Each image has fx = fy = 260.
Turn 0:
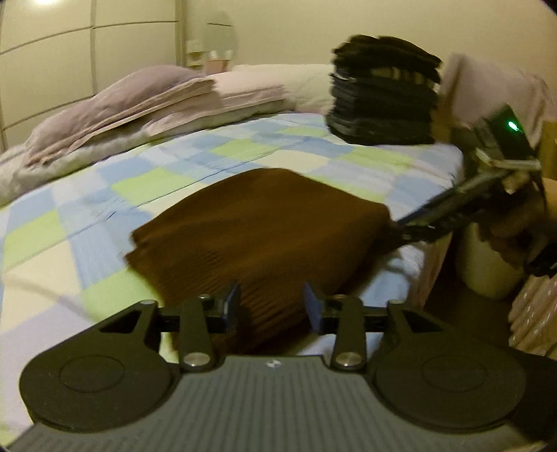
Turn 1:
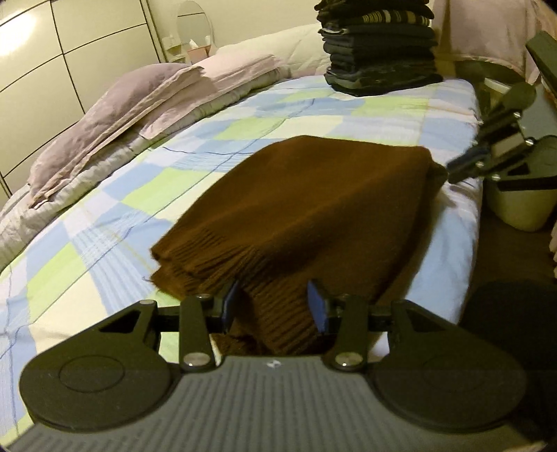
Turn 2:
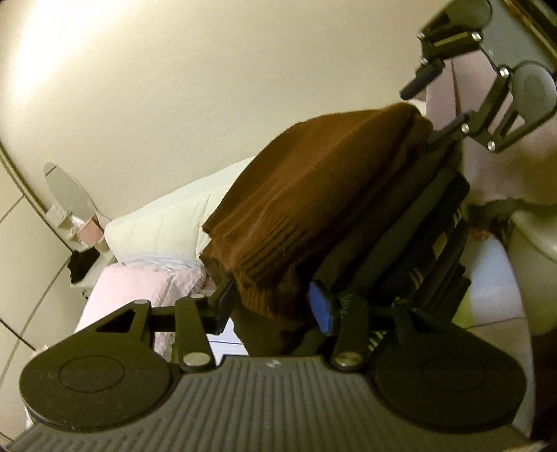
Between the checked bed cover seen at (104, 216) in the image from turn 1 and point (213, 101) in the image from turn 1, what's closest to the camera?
The checked bed cover seen at (104, 216) in the image from turn 1.
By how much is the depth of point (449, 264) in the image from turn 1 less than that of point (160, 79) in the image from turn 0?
0.579 m.
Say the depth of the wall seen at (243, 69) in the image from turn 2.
0.623 m.
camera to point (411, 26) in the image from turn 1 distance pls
0.494 m.
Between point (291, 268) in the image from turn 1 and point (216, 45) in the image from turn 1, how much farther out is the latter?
1.337 m.
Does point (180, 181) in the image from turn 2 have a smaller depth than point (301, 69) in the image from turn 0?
Yes.
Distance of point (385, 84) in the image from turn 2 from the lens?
0.549 m.
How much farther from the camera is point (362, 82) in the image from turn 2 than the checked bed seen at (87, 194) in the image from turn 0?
0.111 m.
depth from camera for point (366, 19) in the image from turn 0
0.991 m.
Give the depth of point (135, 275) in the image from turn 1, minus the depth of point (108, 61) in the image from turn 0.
-1.206 m.
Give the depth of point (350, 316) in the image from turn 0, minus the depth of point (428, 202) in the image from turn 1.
-0.123 m.
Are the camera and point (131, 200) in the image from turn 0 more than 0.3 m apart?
Yes.
